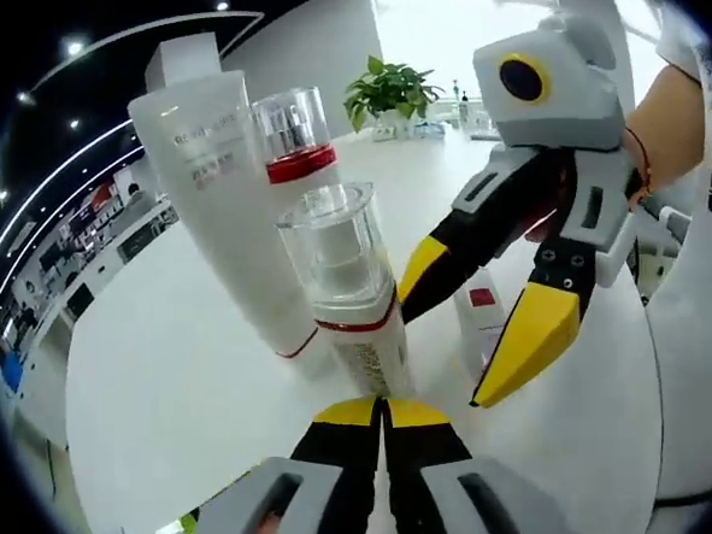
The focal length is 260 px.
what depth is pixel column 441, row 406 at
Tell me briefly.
Seen from the camera, pixel column 441, row 406 lies at a depth of 12.5 cm.
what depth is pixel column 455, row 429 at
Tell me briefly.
Seen from the camera, pixel column 455, row 429 lies at a depth of 11.1 cm.
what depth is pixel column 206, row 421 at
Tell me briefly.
Seen from the camera, pixel column 206, row 421 lies at a depth of 14.4 cm.
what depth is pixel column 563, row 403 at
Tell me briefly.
Seen from the camera, pixel column 563, row 403 lies at a depth of 9.6 cm.
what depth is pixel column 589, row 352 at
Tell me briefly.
Seen from the camera, pixel column 589, row 352 lies at a depth of 11.2 cm.
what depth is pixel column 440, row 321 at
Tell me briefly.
Seen from the camera, pixel column 440, row 321 lies at a depth of 17.6 cm.
